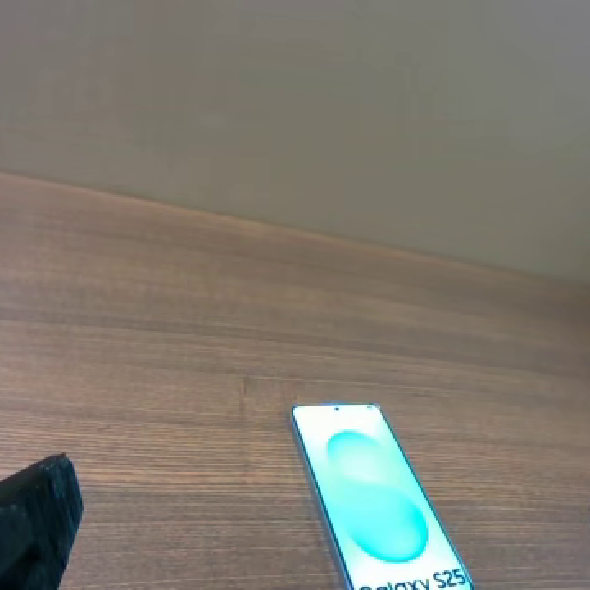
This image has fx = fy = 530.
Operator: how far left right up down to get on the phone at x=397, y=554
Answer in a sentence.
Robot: Slide 0.029 m right and 0.178 m down.
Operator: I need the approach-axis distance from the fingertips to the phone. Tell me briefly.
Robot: About 0.124 m, forward only.
